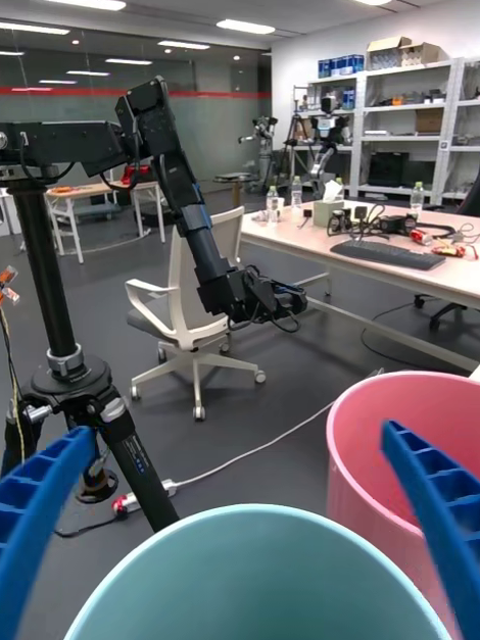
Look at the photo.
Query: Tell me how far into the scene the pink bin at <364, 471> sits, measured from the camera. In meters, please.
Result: The z-distance from the camera to the pink bin at <364, 471> is 0.34 m.
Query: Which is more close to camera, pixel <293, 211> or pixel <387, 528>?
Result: Between pixel <293, 211> and pixel <387, 528>, the one that comes first in depth is pixel <387, 528>.
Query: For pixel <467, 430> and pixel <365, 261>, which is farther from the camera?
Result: Comparing pixel <467, 430> with pixel <365, 261>, the object at greater depth is pixel <365, 261>.
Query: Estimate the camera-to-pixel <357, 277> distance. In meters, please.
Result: Pixel <357, 277> appears at a camera distance of 3.62 m.
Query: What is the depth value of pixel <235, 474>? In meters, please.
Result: The camera sees pixel <235, 474> at a depth of 1.61 m.
